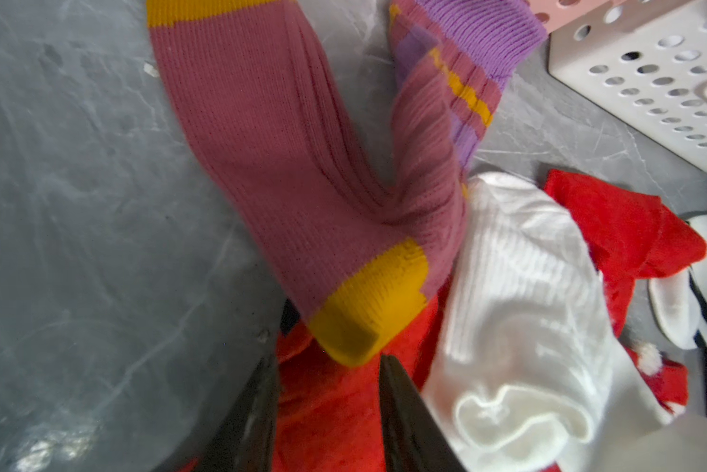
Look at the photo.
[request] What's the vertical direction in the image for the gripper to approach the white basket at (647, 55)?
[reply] Up
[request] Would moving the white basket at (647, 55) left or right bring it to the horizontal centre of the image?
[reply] Left
